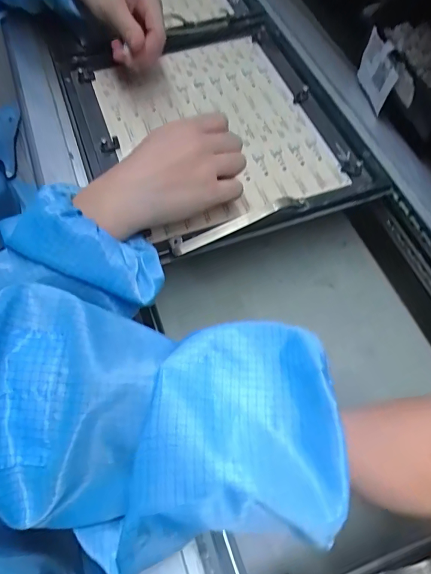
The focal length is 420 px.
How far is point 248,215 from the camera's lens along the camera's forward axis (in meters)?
0.375

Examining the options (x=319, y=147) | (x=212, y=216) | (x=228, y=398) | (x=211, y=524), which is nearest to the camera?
(x=211, y=524)

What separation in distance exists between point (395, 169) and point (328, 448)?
0.300 meters

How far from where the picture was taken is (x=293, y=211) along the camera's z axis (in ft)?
1.284

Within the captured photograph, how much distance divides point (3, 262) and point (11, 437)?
133mm

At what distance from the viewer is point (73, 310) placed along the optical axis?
27.4cm

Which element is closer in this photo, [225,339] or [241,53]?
[225,339]

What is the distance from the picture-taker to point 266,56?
0.508 meters

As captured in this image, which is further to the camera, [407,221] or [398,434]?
[407,221]

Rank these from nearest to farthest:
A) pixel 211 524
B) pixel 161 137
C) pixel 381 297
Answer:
pixel 211 524 → pixel 161 137 → pixel 381 297

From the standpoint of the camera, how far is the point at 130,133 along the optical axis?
453 mm

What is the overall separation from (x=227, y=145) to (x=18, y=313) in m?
0.217

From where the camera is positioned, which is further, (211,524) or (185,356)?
(185,356)

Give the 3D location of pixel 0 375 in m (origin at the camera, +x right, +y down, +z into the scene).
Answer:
(-0.128, 0.053, 0.252)

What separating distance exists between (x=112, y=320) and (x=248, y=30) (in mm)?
432

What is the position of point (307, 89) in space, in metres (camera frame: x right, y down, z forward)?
(0.102, -0.218, 0.470)

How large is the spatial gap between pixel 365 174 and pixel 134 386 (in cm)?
31.1

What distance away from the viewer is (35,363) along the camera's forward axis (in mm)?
256

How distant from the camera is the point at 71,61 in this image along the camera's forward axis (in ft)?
1.690

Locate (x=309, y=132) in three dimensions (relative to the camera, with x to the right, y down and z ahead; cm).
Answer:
(10.0, -16.5, 45.1)

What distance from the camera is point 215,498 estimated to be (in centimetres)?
21.5

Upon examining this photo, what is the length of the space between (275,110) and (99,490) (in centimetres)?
39.9

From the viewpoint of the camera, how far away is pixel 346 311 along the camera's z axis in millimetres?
479
